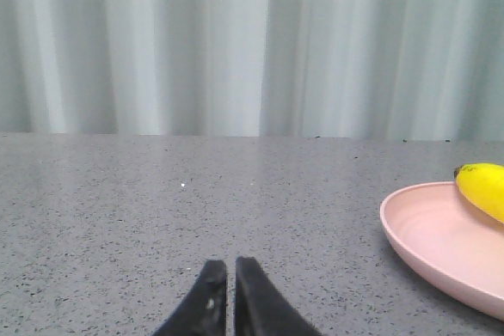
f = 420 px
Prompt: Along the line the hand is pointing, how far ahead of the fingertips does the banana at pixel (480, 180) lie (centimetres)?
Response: 23.5 cm

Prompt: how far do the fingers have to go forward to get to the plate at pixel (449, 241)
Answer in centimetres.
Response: 20.9 cm

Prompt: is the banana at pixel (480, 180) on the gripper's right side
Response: Yep

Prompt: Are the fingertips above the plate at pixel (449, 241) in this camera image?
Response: Nope

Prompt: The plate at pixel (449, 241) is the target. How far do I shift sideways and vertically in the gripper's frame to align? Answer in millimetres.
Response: 181 mm to the right / 89 mm down

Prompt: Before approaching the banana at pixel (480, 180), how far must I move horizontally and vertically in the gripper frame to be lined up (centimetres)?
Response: 21.2 cm to the right / 4.6 cm down

